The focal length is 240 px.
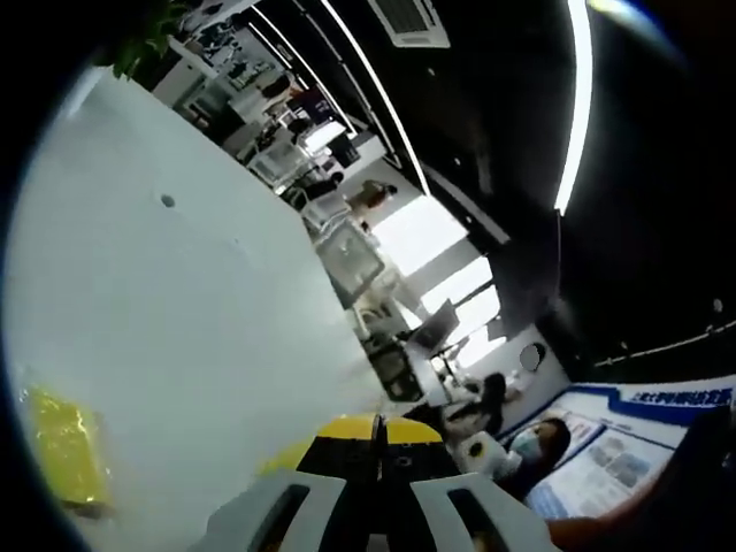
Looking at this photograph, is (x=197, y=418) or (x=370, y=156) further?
(x=370, y=156)

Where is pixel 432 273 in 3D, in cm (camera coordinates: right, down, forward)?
(107.0, -58.0, 491.2)

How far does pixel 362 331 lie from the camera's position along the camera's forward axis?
4.834 ft

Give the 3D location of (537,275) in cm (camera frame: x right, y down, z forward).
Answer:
(64.2, -10.7, 84.7)

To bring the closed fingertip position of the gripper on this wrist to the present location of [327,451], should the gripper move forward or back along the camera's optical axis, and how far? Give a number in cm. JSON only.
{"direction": "back", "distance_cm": 4.9}

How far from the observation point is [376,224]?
5691 mm

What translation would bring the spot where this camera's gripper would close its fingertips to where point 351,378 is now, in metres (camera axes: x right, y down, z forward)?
(-0.075, 0.154, 0.494)

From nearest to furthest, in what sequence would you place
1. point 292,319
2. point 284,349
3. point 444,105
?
1. point 284,349
2. point 292,319
3. point 444,105

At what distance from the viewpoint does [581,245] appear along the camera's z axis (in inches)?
84.04

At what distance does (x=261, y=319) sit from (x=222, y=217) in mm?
297

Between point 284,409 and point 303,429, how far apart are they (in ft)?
0.149

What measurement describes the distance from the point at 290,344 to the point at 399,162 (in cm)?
641.8

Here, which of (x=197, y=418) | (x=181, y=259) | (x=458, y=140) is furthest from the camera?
(x=458, y=140)

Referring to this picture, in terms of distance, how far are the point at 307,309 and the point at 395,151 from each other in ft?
19.576

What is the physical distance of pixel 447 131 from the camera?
9.833 ft

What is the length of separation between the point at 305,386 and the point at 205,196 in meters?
0.523

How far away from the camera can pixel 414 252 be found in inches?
203.75

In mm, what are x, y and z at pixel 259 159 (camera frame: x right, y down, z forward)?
(-1229, -1439, 1935)

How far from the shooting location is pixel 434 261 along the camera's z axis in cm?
498.0

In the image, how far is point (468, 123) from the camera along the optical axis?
2445 mm

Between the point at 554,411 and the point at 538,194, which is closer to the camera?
the point at 538,194

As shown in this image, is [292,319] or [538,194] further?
[538,194]

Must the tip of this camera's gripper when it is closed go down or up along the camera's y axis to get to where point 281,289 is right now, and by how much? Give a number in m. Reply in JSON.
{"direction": "up", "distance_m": 0.081}

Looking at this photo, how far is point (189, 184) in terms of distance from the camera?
0.405 m

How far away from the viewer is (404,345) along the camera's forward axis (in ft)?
2.814

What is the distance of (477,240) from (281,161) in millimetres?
4103

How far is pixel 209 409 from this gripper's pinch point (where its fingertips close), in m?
0.246
